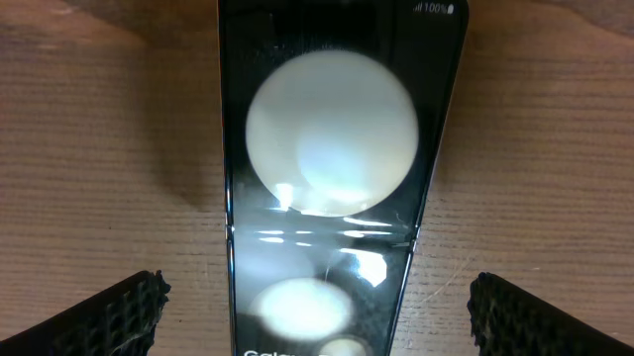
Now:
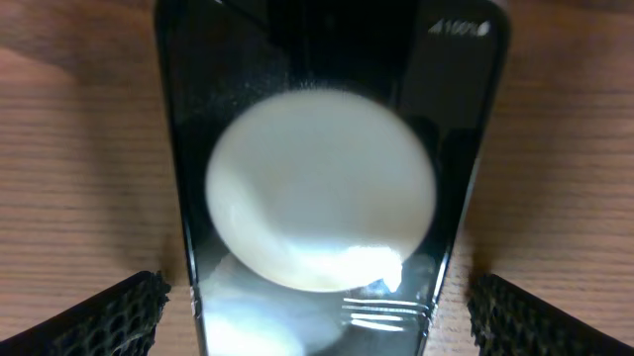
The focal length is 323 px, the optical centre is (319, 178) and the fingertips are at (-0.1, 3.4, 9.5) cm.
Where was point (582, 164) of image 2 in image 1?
[526, 116]
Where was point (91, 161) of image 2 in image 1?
[151, 111]
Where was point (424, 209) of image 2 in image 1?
[410, 144]
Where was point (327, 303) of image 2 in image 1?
[335, 228]
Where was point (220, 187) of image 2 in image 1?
[257, 127]
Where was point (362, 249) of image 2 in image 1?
[362, 174]
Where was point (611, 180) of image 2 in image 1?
[546, 129]
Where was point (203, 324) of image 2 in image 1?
[233, 249]
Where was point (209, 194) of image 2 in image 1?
[248, 133]
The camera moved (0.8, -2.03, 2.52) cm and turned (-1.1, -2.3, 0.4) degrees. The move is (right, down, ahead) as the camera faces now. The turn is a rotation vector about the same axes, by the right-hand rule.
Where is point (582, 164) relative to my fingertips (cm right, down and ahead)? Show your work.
Match in image 1: (526, 116)
Lens distortion: small
With the camera's turn undone = (526, 116) rotated by (1.1, 2.3, -0.4) degrees = (545, 106)
Shift in y = 106 - 164 = -58 px
Pixels from centre = 106 - 178 = -72 px
Depth = (focal length * move down - pixels from centre * move ahead) / shift = (323 * (-2.03) - (-72) * 2.52) / (-58) = (-655.69 - (-181.44)) / (-58) = -474.25 / (-58) = 8.2 cm
Right of the camera = (x - centre x) * depth / focal length = (582 - 319) * 8.2 / 323 = 6.7 cm
Down from the camera = (y - centre y) * depth / focal length = (164 - 178) * 8.2 / 323 = -0.4 cm
From the fingertips = (right, down, depth) - fingertips = (6.7, -0.4, 8.2) - (-0.1, 3.4, 9.5) = (6.8, -3.8, -1.3) cm
Between the fingers? no
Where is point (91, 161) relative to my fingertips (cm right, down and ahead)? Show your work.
Match in image 1: (151, 111)
Lens distortion: small
With the camera's turn undone = (151, 111) rotated by (1.1, 2.3, -0.4) degrees = (166, 107)
Shift in x = 166 - 91 = 75 px
Pixels from centre = 166 - 319 = -153 px
Depth = (focal length * move right - pixels from centre * move ahead) / shift = (323 * 0.8 - (-153) * 2.52) / 75 = (258.4 - (-385.56)) / 75 = 643.96 / 75 = 8.6 cm
Right of the camera = (x - centre x) * depth / focal length = (91 - 319) * 8.6 / 323 = -6.1 cm
Down from the camera = (y - centre y) * depth / focal length = (161 - 178) * 8.6 / 323 = -0.5 cm
From the fingertips = (right, down, depth) - fingertips = (-6.1, -0.5, 8.6) - (-0.1, 3.4, 9.5) = (-6.0, -3.9, -0.9) cm
Between the fingers? no
